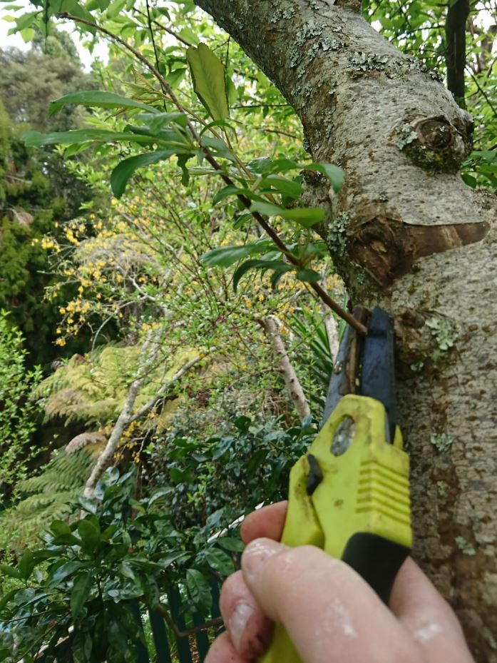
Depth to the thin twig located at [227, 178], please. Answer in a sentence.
It's roughly 44.5 cm from the lens.
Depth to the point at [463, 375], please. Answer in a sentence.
It's roughly 41.4 cm from the lens.
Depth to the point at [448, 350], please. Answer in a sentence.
It's roughly 42.2 cm from the lens.
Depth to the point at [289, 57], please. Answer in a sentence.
It's roughly 60.0 cm from the lens.
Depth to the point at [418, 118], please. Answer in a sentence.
It's roughly 49.3 cm from the lens.
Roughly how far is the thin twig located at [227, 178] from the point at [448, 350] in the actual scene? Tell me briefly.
Straight line: 20.1 cm.
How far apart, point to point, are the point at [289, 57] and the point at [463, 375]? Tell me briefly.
About 36.9 cm apart.
